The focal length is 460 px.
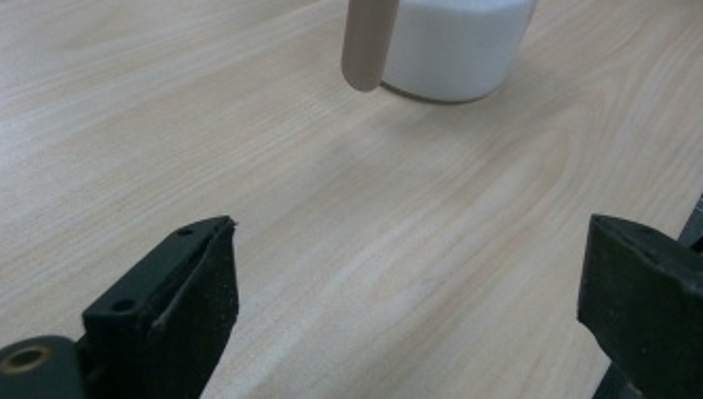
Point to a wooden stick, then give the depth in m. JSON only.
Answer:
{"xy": [370, 17], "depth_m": 0.154}

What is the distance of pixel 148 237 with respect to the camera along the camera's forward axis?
152 millimetres

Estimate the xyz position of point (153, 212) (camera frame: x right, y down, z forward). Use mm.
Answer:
(-67, 4, 158)

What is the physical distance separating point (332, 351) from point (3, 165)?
0.433ft

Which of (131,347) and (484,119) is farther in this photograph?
(484,119)

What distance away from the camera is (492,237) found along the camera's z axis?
0.543ft

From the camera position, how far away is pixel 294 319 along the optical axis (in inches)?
5.44

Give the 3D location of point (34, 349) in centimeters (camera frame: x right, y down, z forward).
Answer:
(-4.3, 2.1, 6.4)

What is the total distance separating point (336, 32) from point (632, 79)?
0.537ft

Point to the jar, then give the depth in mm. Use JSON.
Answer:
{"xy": [459, 26], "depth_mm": 183}

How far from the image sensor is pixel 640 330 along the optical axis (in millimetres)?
74

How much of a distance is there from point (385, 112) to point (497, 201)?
2.50 inches

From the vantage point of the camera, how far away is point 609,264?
0.274 ft

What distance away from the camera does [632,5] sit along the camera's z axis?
30.5cm

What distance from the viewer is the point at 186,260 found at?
0.257 feet

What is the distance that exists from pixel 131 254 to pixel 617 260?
0.14 meters

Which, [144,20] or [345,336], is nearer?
[345,336]

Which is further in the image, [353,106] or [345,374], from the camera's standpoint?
[353,106]

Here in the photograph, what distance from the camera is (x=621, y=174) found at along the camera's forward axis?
0.637 feet
